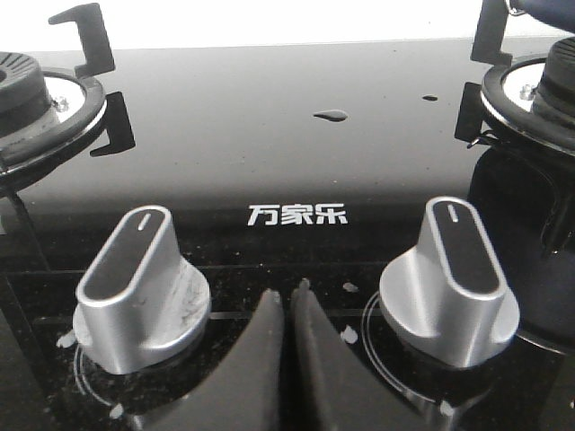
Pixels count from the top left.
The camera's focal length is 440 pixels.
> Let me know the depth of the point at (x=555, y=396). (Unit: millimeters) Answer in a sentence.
The range from the camera to the point at (x=555, y=396) is 137 mm.
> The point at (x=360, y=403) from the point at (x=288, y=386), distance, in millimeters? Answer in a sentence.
The segment joining the point at (x=360, y=403) and the point at (x=288, y=386) has a length of 40 mm.
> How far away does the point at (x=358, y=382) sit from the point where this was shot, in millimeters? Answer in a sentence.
Relative to the camera, the point at (x=358, y=382) sits at a depth of 73 mm.
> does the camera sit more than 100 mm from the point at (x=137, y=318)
yes
